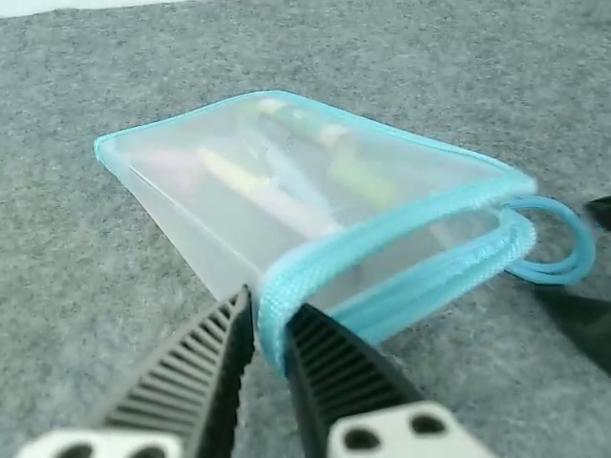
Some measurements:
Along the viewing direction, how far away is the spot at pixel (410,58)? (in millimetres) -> Looks like 293 mm.
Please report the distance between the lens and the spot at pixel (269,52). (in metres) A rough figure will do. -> 0.30 m from the camera.
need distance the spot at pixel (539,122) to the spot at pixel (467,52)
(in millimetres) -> 71 mm or so.
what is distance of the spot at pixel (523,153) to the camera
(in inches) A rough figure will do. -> 10 in from the camera.
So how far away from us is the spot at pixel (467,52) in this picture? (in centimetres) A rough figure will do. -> About 29 cm.
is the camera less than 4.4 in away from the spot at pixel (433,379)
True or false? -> False.
